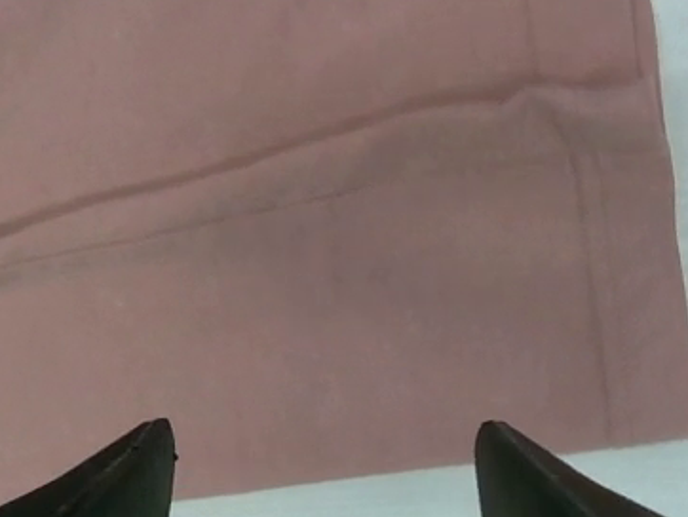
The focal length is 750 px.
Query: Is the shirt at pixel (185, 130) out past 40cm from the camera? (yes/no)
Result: No.
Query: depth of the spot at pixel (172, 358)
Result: It's roughly 25.1cm from the lens.
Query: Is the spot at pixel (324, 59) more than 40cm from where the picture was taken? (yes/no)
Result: No.
